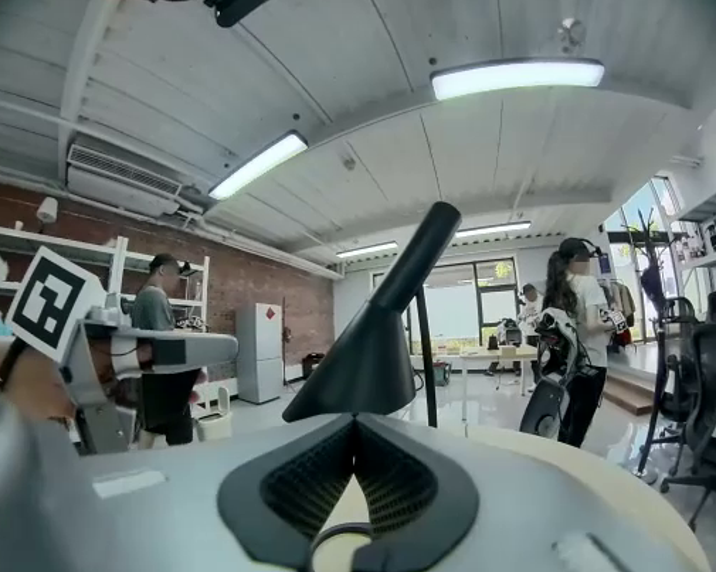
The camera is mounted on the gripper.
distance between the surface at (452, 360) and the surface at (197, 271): 4.49 meters
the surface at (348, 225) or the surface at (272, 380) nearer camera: the surface at (272, 380)
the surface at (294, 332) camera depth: 3.87 meters
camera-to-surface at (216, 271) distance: 2.71 meters
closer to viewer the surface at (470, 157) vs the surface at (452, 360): the surface at (470, 157)
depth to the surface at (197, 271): 2.14 meters
